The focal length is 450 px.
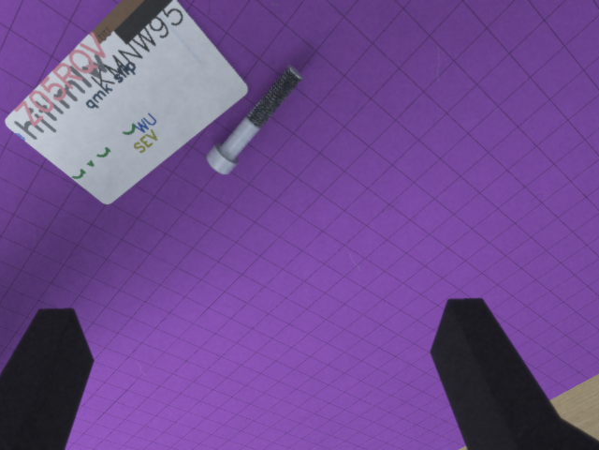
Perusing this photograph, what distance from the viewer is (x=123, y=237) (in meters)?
0.214

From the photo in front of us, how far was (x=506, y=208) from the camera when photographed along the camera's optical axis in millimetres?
235

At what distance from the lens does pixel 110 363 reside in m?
0.268

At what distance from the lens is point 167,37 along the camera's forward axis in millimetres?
163

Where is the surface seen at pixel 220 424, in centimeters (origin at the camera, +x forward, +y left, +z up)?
(32.2, 5.7, -14.4)

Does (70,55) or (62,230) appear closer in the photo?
(70,55)

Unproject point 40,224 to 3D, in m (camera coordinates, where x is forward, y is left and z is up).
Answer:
(0.203, 0.122, 0.000)

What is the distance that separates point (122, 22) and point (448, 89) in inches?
5.18

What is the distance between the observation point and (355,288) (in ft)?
0.838

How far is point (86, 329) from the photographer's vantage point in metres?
0.248

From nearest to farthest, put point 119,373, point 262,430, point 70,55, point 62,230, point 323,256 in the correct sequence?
1. point 70,55
2. point 62,230
3. point 323,256
4. point 119,373
5. point 262,430

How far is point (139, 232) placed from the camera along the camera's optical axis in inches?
8.41

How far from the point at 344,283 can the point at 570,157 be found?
123 mm

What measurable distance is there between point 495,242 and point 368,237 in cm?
7.0

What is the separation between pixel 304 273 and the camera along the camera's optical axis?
9.60 inches

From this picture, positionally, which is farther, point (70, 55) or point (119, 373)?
point (119, 373)

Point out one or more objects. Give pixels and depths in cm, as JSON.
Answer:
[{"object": "card", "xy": [127, 97], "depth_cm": 17.3}, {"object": "bolt", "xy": [253, 122], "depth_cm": 17.8}]

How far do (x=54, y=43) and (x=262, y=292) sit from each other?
0.154 metres
